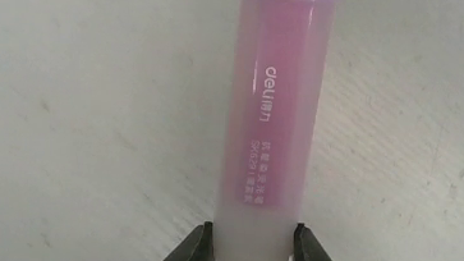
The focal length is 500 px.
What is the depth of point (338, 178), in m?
0.205
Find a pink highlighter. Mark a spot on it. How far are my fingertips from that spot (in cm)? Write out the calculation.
Where the fingertips would meet: pixel (253, 240), depth ≈ 14.9 cm
Pink highlighter: pixel (288, 3), depth ≈ 11.9 cm
Ahead = object depth - fingertip depth = 11.9 - 14.9 = -3.0 cm
Right of the fingertips ≈ 0.9 cm
Down from the fingertips ≈ -6.0 cm
Straight-line distance = sqrt(ahead^2 + right^2 + down^2) = sqrt((-3.0)^2 + 0.9^2 + (-6.0)^2) = 6.8 cm
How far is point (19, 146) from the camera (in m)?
0.207
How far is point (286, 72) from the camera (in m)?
0.123
